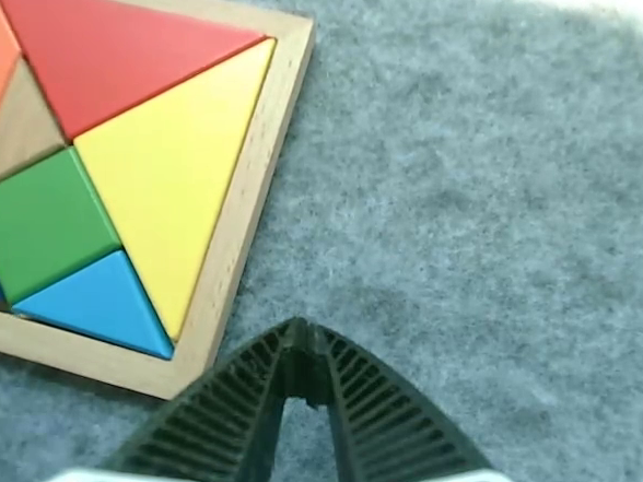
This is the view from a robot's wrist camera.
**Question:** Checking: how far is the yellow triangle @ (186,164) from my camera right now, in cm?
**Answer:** About 14.2 cm.

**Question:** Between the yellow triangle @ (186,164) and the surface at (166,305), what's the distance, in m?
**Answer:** They're about 0.040 m apart.

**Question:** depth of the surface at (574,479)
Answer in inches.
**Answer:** It's 5.0 in away.

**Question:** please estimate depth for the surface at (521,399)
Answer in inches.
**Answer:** That's 5.2 in.

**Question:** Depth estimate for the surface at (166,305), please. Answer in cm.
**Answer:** Roughly 13.3 cm from the viewpoint.

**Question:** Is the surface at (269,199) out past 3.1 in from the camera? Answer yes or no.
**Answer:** Yes.

